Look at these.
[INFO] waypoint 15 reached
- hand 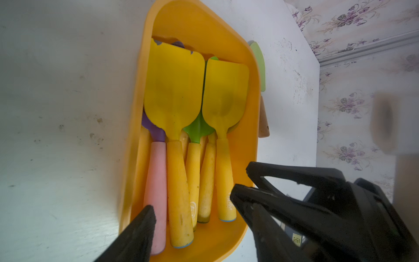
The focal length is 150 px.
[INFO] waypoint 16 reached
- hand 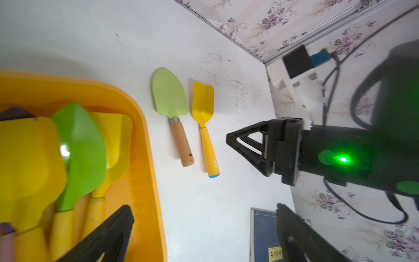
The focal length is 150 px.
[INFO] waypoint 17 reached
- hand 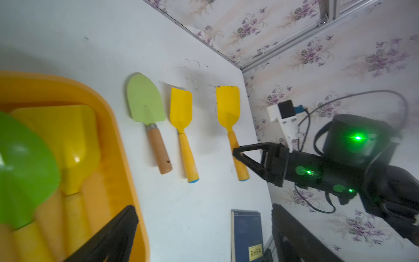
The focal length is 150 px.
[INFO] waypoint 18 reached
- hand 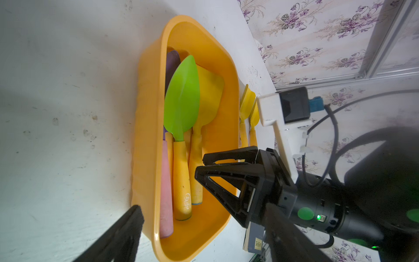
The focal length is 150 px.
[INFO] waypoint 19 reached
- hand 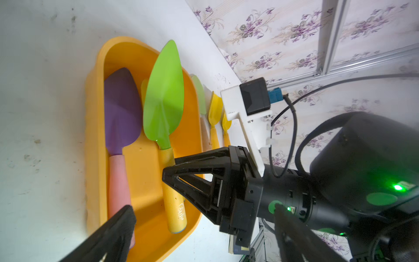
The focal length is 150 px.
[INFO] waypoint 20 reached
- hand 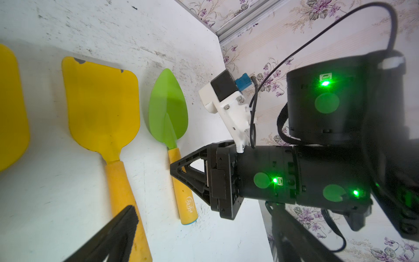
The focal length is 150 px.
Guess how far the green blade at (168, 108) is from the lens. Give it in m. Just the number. 0.23
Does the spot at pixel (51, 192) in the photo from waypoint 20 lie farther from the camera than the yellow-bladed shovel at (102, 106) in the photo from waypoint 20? nope
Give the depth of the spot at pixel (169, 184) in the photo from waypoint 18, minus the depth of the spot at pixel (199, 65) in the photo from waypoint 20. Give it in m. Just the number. -0.18
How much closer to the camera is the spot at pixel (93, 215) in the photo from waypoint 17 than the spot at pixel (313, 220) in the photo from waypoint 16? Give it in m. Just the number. 0.46
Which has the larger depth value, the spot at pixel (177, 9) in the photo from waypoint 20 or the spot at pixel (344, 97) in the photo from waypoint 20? spot at pixel (177, 9) in the photo from waypoint 20
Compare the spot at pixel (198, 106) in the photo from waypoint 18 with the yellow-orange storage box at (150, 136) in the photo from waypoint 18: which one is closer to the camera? yellow-orange storage box at (150, 136) in the photo from waypoint 18
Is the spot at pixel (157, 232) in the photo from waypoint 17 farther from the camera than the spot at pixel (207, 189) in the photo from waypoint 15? yep
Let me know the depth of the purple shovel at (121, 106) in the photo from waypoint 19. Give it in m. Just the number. 0.20
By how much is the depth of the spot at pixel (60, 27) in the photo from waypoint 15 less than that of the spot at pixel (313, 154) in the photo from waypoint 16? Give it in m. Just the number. 0.04
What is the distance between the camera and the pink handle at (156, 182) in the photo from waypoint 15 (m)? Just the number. 0.16
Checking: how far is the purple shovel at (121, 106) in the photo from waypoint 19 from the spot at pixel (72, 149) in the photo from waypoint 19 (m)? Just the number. 0.07
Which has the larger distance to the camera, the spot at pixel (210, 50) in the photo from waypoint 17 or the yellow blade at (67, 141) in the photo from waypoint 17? spot at pixel (210, 50) in the photo from waypoint 17
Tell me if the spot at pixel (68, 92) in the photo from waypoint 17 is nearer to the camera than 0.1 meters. nope
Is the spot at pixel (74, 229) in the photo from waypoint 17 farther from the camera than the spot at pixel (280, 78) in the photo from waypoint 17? nope
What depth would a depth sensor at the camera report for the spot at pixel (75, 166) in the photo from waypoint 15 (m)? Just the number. 0.13
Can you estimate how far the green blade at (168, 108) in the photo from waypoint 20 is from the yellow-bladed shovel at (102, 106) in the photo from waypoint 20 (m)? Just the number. 0.09
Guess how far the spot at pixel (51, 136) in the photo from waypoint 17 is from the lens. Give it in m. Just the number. 0.16
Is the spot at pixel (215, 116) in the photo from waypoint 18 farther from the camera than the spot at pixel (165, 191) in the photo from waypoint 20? yep
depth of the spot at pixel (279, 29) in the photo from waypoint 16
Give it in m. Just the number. 0.60
